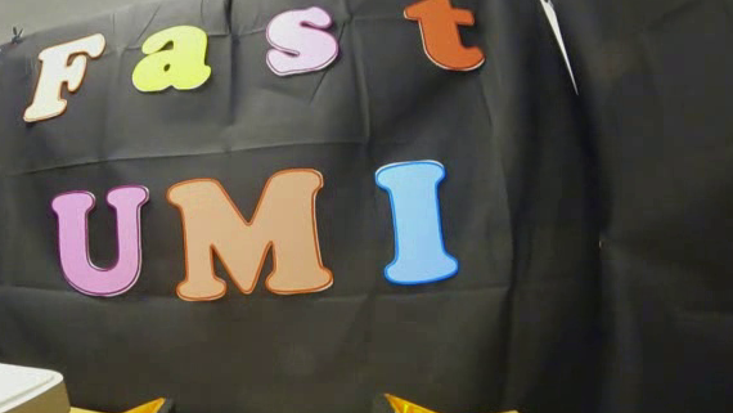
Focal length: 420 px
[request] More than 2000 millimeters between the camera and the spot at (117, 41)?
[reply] nope
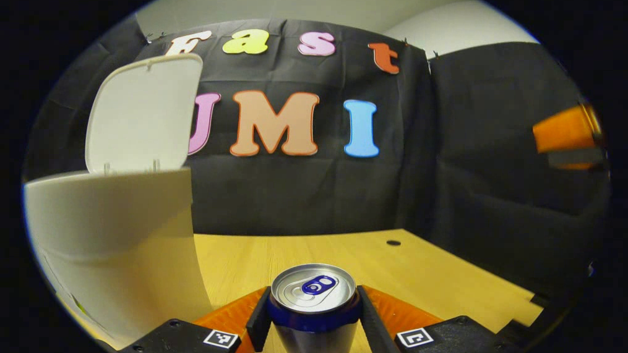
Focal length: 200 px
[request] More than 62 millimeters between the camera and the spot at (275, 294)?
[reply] yep
